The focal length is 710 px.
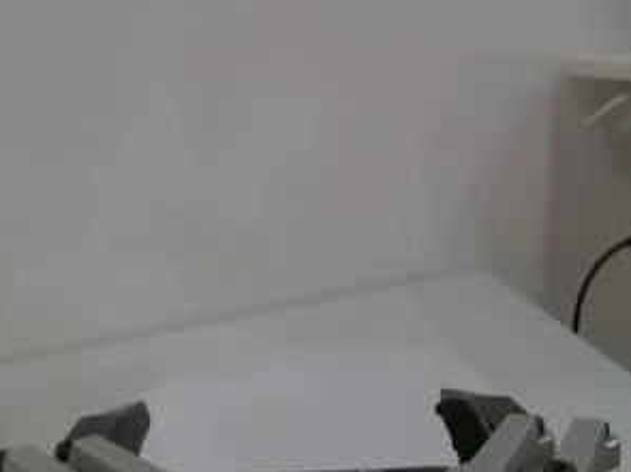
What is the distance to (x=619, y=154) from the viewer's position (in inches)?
32.65

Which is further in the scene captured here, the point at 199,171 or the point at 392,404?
the point at 199,171

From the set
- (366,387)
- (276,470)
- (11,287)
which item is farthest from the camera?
(11,287)

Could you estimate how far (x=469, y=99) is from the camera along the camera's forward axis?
0.768 metres

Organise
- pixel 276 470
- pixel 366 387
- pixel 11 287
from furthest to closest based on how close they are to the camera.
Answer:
pixel 11 287 → pixel 366 387 → pixel 276 470

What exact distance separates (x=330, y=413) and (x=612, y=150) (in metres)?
0.481

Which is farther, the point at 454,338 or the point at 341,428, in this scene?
the point at 454,338

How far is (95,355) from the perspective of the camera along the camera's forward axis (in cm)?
70.8

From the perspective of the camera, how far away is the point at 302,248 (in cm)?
76.7

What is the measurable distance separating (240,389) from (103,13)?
1.203ft

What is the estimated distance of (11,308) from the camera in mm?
703

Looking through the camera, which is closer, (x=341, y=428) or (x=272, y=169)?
(x=341, y=428)

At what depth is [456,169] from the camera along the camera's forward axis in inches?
31.02

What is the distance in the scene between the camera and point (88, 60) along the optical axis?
2.154 ft

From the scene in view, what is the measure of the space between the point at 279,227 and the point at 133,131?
0.181 meters

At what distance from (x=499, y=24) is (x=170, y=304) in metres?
0.451

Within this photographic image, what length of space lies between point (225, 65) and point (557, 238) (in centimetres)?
43.3

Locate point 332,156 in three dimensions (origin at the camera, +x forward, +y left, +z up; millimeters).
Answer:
(746, -16, 82)

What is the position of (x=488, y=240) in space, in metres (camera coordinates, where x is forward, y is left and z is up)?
(0.824, -0.195, -0.005)

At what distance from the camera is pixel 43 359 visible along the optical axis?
0.710 m

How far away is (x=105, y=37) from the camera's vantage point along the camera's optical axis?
65.4 cm

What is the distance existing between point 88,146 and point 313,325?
28.5 centimetres

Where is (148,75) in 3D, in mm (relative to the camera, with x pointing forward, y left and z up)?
(674, 162, 154)
